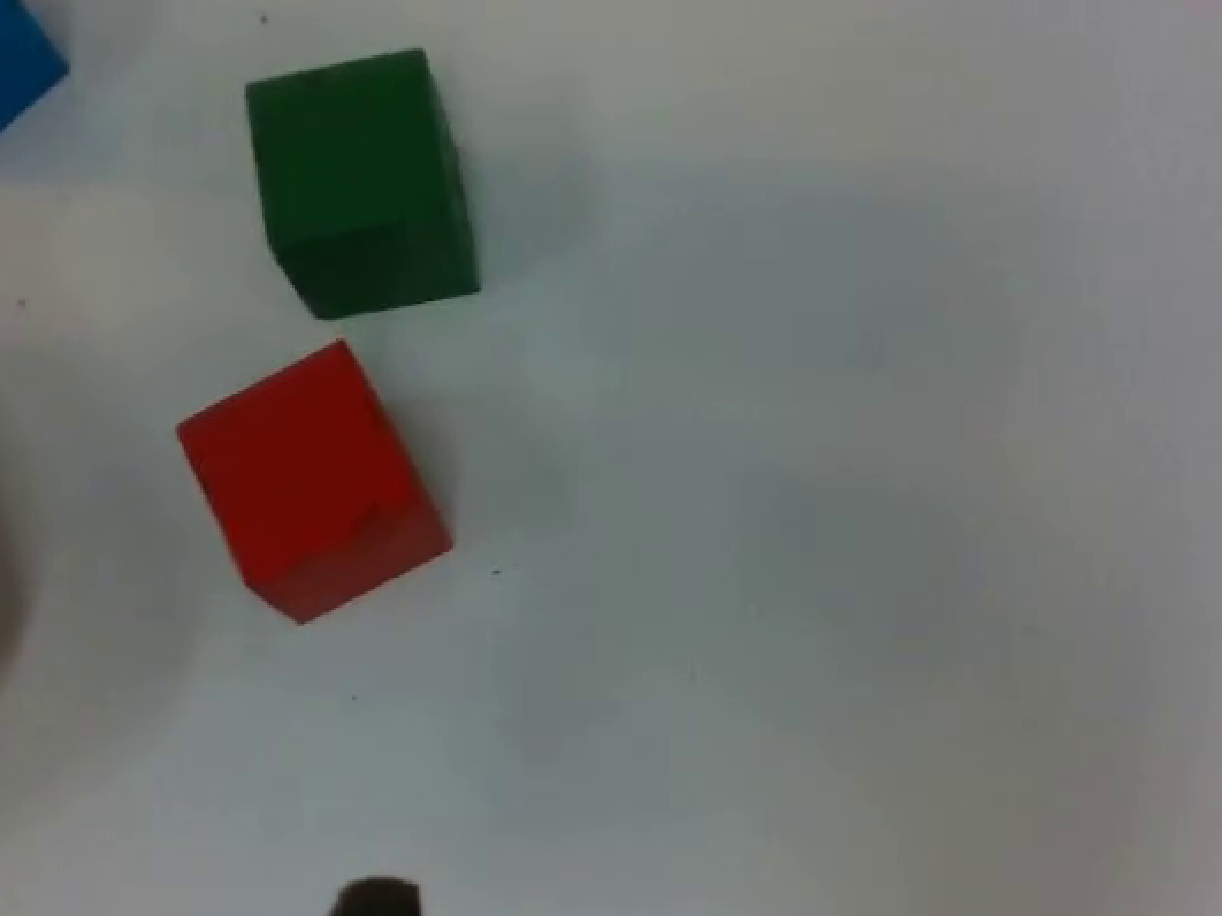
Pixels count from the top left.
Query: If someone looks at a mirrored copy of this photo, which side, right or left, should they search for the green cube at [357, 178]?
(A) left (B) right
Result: B
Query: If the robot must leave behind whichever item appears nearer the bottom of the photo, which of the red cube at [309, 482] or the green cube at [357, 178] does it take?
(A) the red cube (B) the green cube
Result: B
